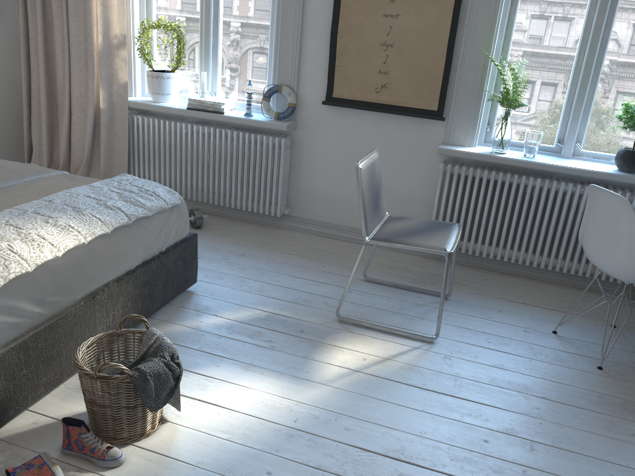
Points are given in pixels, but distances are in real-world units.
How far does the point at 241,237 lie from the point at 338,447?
208 cm

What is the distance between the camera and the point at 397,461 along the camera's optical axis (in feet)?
6.69

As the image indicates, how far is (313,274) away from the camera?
346 cm

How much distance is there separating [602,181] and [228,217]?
97.0 inches

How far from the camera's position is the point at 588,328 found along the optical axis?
313 centimetres

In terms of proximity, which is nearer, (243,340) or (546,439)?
(546,439)

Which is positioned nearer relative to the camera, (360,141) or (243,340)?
(243,340)

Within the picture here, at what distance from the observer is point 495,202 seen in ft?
11.7

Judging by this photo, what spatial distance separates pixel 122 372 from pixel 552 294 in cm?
253

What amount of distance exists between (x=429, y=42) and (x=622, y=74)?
1.10 m

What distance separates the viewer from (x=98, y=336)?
2084 millimetres

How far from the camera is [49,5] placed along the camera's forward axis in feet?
13.3

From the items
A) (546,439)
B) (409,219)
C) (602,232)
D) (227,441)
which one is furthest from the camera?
(409,219)

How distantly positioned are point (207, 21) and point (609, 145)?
106 inches

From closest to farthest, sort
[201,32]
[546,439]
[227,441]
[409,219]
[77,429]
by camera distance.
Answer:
[77,429] → [227,441] → [546,439] → [409,219] → [201,32]

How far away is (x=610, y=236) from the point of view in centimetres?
264

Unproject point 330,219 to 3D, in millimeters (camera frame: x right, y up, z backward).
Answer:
(88, 131, -4095)

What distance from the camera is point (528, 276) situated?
372 cm

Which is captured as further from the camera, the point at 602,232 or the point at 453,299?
the point at 453,299

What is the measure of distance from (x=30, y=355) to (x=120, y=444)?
441 millimetres

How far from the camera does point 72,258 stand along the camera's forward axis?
2.17 meters

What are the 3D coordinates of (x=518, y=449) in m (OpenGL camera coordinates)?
(0.74, -0.78, -2.15)

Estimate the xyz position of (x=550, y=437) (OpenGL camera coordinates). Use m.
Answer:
(0.89, -0.76, -2.24)
